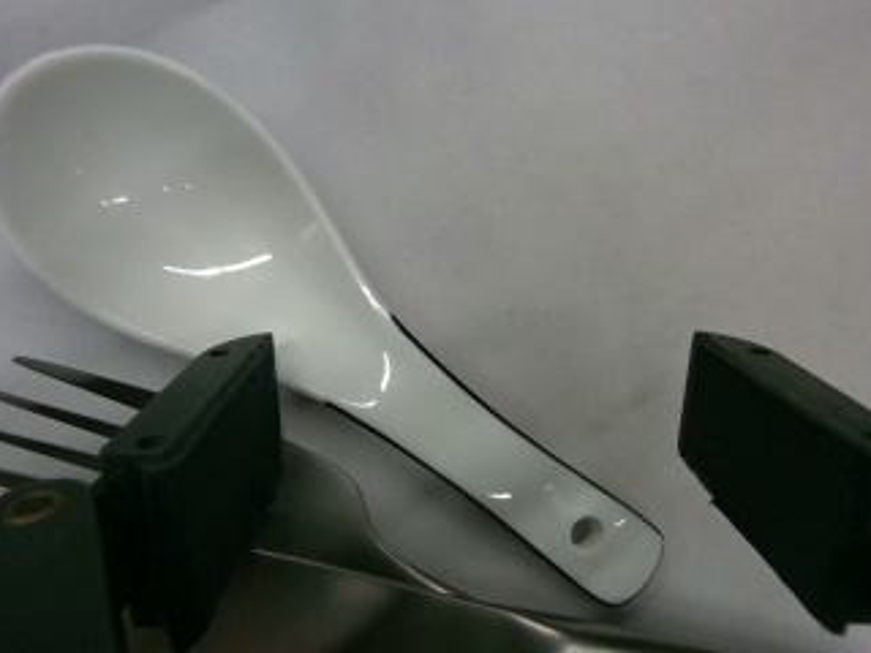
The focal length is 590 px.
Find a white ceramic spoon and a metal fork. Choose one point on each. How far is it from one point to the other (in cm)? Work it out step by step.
White ceramic spoon: pixel (159, 221), depth ≈ 10.0 cm
Metal fork: pixel (63, 409), depth ≈ 10.4 cm
Offset across the image ≈ 3.8 cm
Depth offset = 10.4 - 10.0 = 0.4 cm
Total distance = √(offset across the image² + depth offset²) = √(3.8² + 0.4²) = 3.8 cm
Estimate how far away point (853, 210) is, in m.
0.129
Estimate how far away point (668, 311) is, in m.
0.121
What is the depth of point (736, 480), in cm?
8.2
